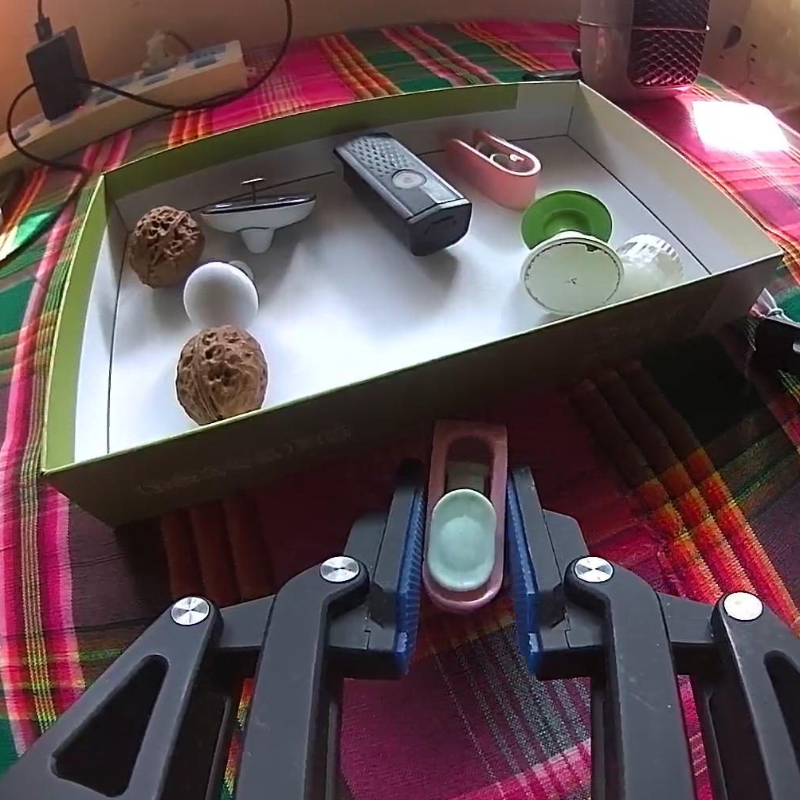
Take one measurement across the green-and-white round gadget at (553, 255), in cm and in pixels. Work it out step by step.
Physical span: about 2.7 cm
Opposite edges: (523, 263), (607, 242)
Span in pixels = sqrt((607 - 523)^2 + (263 - 242)^2) = 87 px
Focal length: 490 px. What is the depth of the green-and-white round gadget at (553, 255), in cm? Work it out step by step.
Depth = focal length * physical span / span in pixels = 490 * 2.7 / 87 = 15.2 cm
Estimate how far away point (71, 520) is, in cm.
10.9
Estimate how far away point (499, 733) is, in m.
0.089
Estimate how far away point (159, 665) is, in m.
0.053
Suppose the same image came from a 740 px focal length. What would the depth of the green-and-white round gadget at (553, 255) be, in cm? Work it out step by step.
Depth = focal length * physical span / span in pixels = 740 * 2.7 / 87 = 23.0 cm
